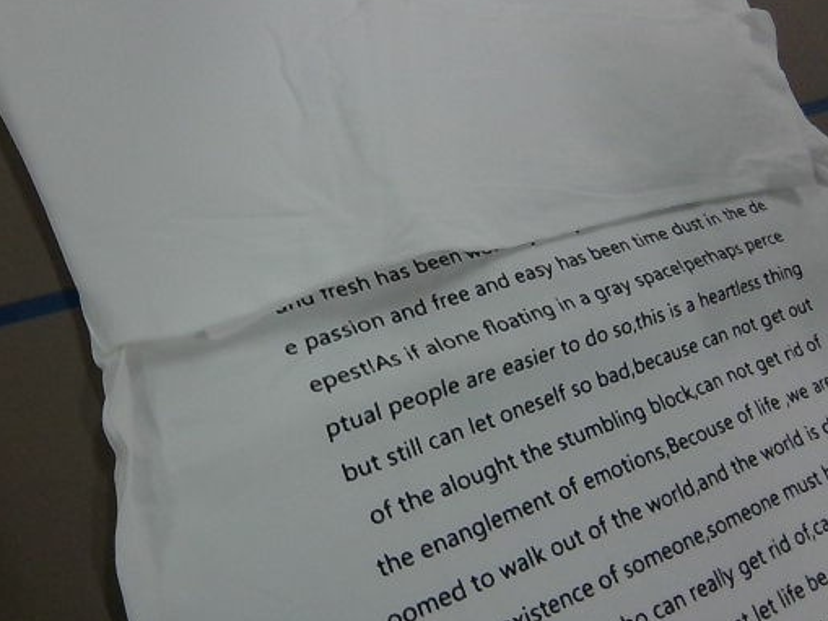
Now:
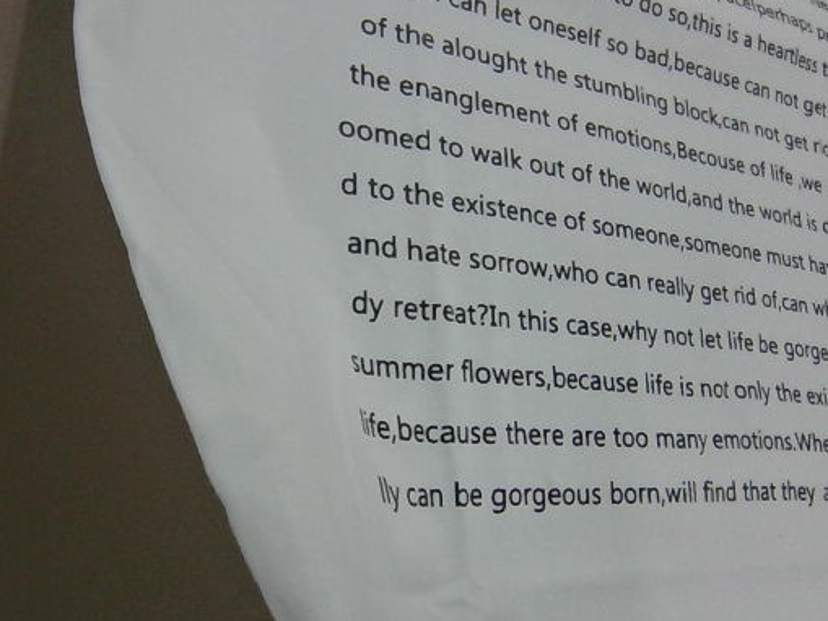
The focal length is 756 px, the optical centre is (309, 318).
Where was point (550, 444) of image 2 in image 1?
out of view
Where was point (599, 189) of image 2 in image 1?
[617, 539]
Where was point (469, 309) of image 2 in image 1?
out of view
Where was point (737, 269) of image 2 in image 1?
[762, 533]
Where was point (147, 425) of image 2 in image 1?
out of view
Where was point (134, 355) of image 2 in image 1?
out of view
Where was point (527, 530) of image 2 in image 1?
out of view
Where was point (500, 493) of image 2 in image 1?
out of view
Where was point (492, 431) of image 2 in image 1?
out of view
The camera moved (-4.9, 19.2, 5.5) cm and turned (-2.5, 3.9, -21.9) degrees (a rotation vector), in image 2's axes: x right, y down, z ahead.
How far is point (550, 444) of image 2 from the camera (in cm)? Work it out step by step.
Same point in image 1: out of view, so can't triangulate
Depth by eye ≈ 29.3 cm
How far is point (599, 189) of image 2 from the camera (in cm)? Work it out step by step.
Same point in image 1: (617, 539)
Lens distortion: small
With the camera's turn undone = (617, 539) rotated by (2.5, -3.9, 21.9) degrees = (462, 586)
Parallax in y = 586 - 189 = 397 px
Pixels from centre = 586 - 318 = 268 px
Depth = (focal length * move down - pixels from centre * move ahead) / parallax = (756 * 19.2 - 268 * 5.5) / 397 = (14515.2 - 1474) / 397 = 13041.2 / 397 = 32.8 cm
